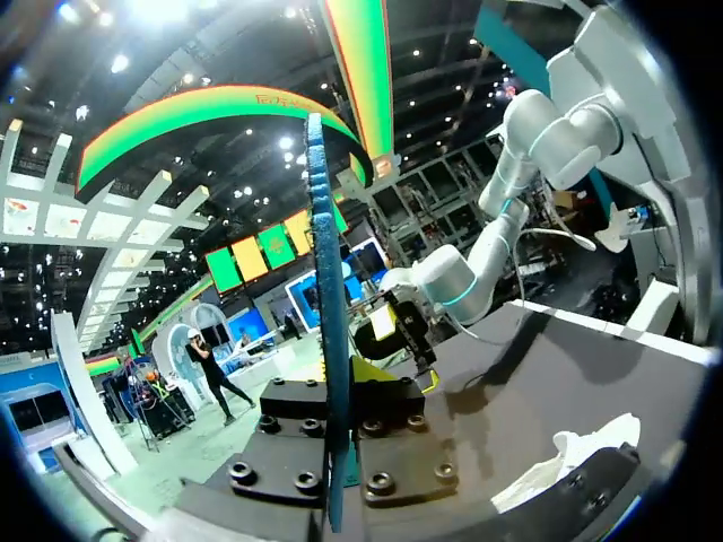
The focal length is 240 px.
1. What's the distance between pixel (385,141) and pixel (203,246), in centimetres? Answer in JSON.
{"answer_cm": 644.5}
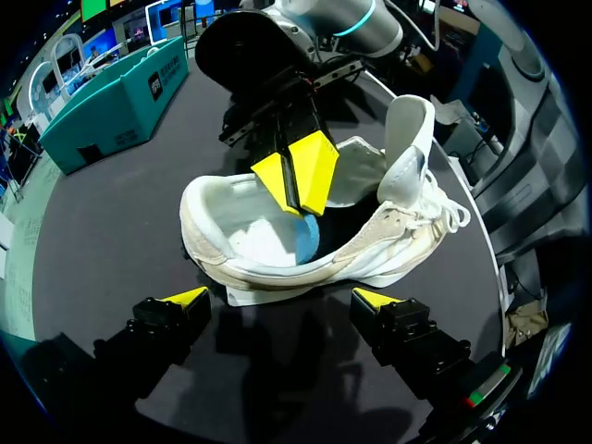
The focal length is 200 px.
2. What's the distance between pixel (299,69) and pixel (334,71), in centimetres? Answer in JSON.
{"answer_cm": 2.6}
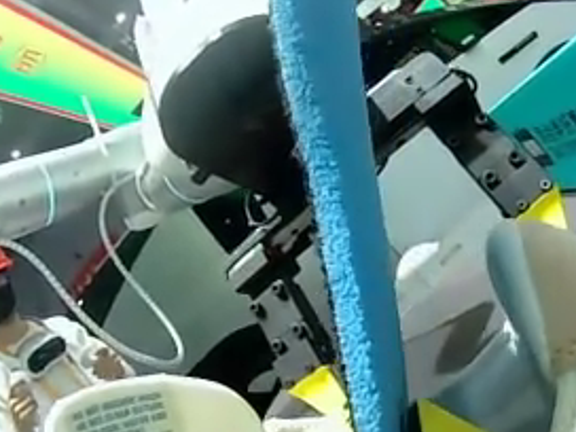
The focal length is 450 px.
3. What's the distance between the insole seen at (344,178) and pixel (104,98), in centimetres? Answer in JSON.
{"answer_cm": 715.1}
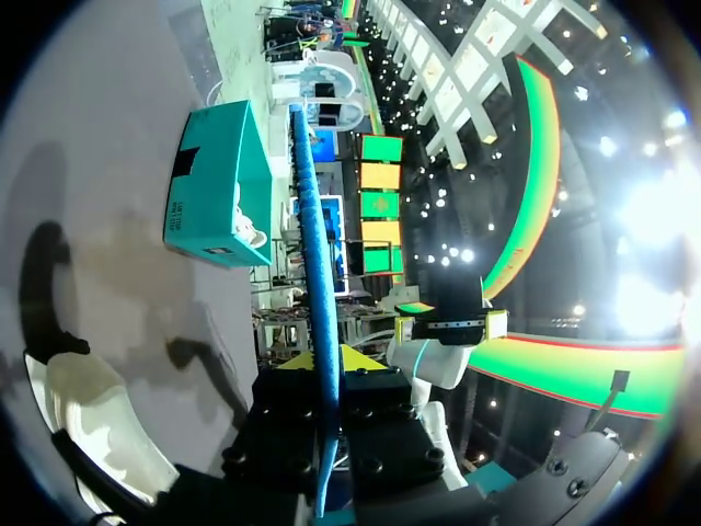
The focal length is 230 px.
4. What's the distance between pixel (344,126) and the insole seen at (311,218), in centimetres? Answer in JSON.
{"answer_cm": 677.1}
